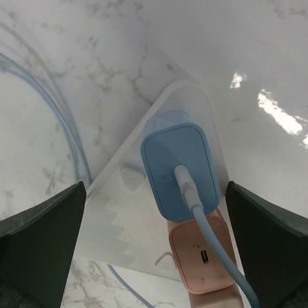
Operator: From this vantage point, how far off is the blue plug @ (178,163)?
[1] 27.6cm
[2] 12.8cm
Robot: 2
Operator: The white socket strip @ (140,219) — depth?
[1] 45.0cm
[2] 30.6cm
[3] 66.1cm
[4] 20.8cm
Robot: 4
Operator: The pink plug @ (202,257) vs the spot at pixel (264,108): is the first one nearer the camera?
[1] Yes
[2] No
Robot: 1
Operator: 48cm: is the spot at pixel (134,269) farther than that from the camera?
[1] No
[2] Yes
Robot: 1
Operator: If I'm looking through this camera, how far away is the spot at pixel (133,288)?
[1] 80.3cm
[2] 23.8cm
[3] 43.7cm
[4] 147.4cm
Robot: 2
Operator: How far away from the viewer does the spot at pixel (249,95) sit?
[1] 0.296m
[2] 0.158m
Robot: 2
